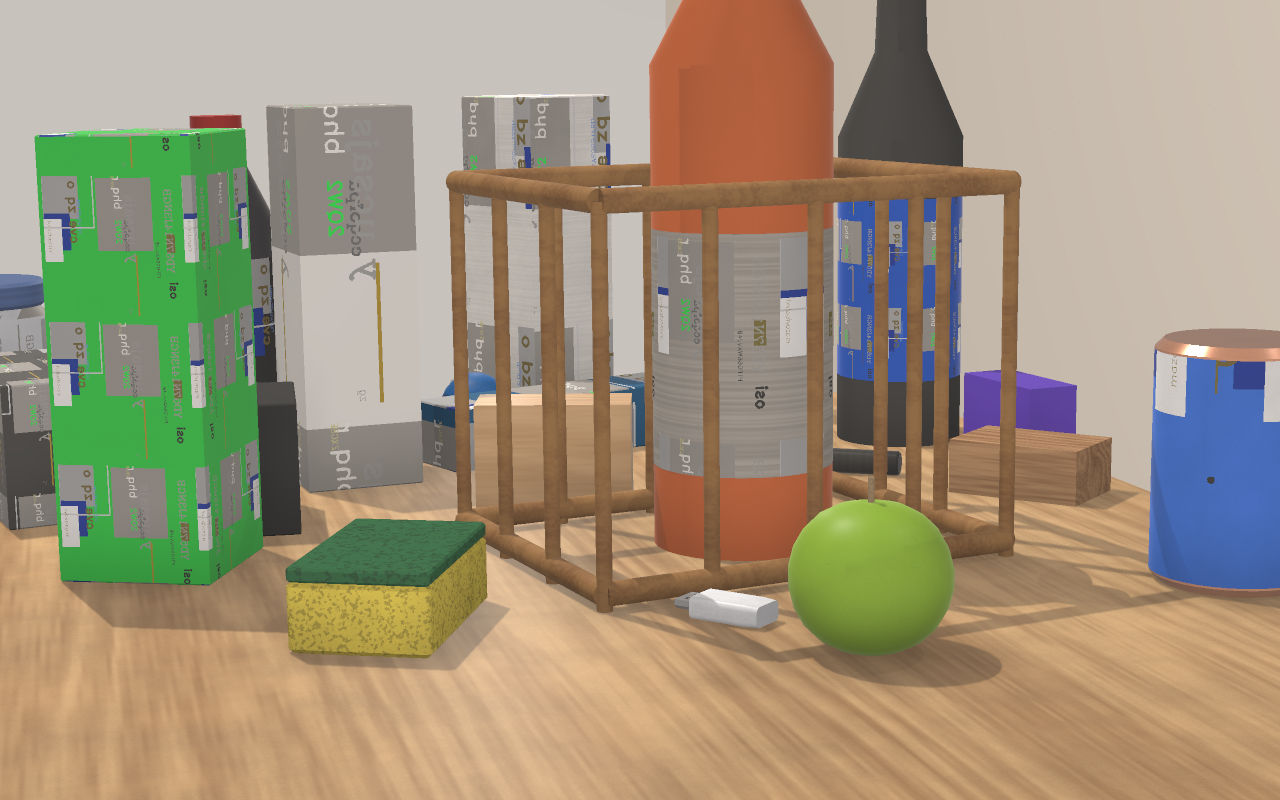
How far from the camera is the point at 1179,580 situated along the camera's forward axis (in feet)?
3.019

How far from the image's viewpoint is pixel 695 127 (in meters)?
0.961

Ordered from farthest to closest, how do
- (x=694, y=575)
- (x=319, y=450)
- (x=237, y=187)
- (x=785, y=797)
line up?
1. (x=319, y=450)
2. (x=237, y=187)
3. (x=694, y=575)
4. (x=785, y=797)

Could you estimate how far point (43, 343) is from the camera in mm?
1214

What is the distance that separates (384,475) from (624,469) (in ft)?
0.489

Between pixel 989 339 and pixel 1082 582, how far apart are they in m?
5.009

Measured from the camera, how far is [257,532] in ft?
3.333

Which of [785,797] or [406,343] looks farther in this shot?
[406,343]

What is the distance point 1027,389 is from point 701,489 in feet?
0.895

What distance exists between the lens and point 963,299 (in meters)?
5.943

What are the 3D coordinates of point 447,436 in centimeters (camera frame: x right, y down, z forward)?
(-11.2, 2.1, 120.8)

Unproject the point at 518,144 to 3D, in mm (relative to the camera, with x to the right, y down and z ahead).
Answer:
(-75, -158, 1289)

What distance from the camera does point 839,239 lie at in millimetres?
1278

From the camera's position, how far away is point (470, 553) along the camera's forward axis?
2.922ft

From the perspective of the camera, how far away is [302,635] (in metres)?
0.840

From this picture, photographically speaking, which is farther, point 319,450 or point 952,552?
point 319,450

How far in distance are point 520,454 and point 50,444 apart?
243 millimetres
